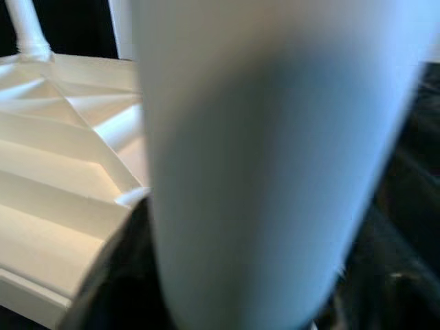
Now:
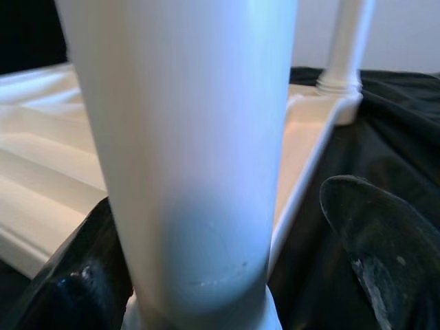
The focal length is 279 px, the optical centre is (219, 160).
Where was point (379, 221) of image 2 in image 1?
out of view
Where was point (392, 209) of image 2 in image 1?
on the gripper
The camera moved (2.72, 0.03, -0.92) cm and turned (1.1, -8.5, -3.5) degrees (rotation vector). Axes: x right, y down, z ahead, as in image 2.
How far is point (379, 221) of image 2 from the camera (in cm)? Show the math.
In image 1: out of view, so can't triangulate
Depth by eye ≈ 7.0 cm
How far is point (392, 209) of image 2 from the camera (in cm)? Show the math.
In image 1: it moves with the camera, so can't triangulate
Depth by eye ≈ 6.9 cm
